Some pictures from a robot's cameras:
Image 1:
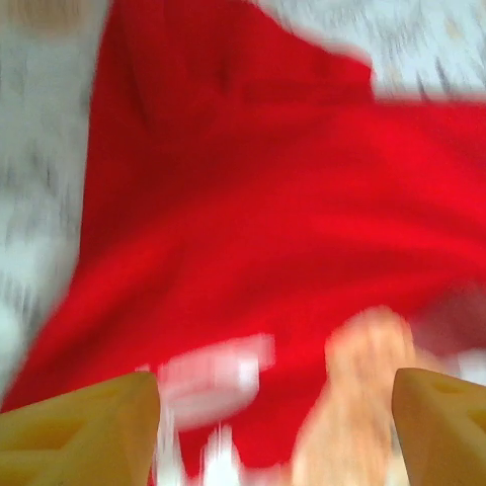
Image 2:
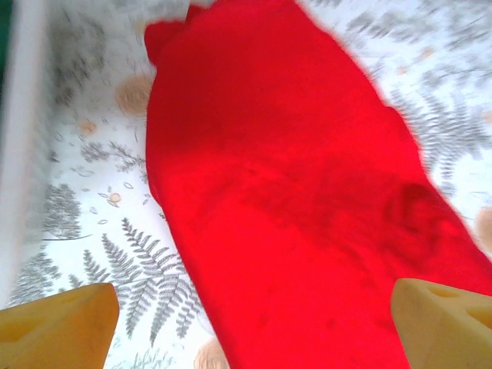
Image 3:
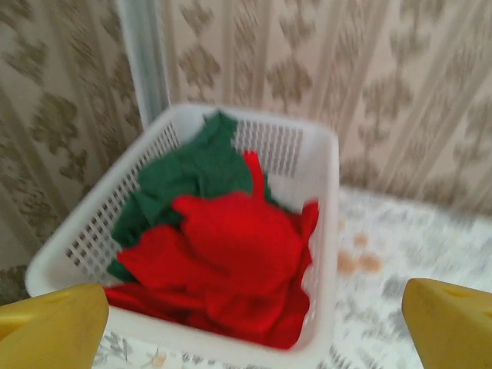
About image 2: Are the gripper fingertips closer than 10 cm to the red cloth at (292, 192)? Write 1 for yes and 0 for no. 0
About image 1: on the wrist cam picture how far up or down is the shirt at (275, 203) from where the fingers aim up by 0.5 cm
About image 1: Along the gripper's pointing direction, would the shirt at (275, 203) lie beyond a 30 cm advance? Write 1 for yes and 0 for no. 0
